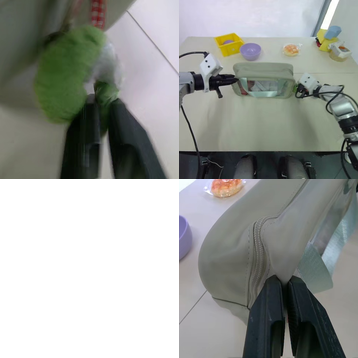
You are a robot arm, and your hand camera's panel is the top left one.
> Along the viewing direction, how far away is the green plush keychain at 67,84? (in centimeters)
7 cm, roughly.
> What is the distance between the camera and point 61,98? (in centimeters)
Somewhere near 7 cm.
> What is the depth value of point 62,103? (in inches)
3 in or so.
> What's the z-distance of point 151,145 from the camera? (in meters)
That's 0.06 m.
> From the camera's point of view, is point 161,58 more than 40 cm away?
no
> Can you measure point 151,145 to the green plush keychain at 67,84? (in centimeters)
About 5 cm, straight-line.
